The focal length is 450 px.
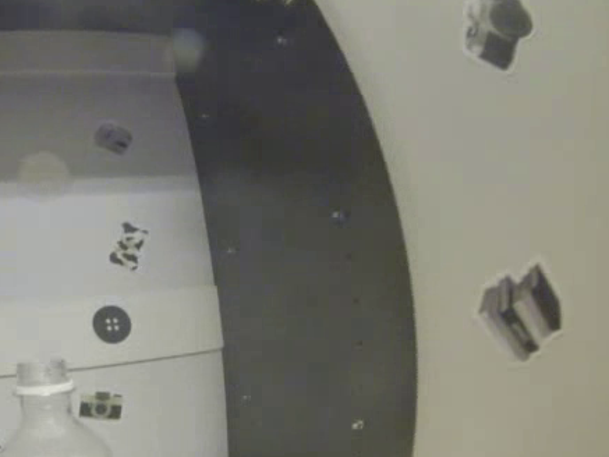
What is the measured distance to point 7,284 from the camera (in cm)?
37.1

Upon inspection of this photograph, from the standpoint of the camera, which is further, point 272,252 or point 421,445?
point 272,252

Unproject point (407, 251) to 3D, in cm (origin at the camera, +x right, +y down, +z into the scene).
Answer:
(6.6, 1.4, 27.6)

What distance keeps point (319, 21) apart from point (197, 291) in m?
0.352

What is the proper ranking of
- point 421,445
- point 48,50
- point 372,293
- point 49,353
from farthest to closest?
point 48,50 > point 49,353 > point 372,293 > point 421,445

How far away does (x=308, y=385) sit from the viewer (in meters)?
0.365

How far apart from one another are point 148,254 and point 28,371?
31.4cm

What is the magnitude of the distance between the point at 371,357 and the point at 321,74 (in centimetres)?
22.9

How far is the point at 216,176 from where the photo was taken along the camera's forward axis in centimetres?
48.9

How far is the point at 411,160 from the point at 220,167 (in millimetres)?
268

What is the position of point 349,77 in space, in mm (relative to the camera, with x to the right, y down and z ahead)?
(41, -116, 300)

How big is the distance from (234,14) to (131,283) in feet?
1.144

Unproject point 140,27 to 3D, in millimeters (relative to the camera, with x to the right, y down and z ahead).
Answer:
(-196, -329, 547)

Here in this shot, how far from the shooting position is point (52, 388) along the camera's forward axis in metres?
0.173

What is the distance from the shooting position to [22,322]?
370mm

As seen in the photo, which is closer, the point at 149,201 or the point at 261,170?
the point at 261,170

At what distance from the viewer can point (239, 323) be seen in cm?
46.6

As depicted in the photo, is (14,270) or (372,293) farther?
(14,270)

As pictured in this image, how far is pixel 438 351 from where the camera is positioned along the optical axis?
0.822 ft

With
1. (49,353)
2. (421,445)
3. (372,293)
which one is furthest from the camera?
(49,353)

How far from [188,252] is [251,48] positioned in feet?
0.888

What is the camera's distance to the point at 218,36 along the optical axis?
17.74 inches

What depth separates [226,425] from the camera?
18.91 inches
